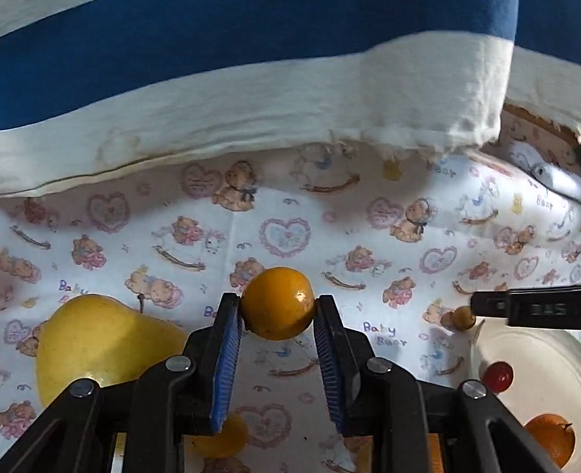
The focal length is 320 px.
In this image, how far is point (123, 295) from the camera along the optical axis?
0.23 m

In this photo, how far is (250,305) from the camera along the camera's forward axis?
0.371ft

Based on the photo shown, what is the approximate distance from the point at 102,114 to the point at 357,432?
0.17 metres

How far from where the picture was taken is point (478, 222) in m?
0.24

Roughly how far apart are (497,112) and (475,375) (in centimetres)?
21.5

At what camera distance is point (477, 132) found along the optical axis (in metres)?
0.12

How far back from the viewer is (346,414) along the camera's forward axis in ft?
0.23

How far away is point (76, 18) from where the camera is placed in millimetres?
115

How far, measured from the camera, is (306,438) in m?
0.17

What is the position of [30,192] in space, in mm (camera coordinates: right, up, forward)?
(-144, 23, 135)

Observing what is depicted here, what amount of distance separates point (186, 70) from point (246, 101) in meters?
0.03

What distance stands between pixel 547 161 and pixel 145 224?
475mm

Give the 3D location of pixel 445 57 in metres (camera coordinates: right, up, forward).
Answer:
(0.061, 0.068, 0.100)

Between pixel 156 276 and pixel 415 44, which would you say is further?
pixel 156 276

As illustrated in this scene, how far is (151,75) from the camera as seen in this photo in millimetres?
131

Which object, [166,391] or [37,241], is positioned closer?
[166,391]

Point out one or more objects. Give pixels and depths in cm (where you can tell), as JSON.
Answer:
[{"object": "printed cloth", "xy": [286, 227], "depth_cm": 22.9}, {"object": "white plate", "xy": [553, 373]}]

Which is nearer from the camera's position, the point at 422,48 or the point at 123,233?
the point at 422,48
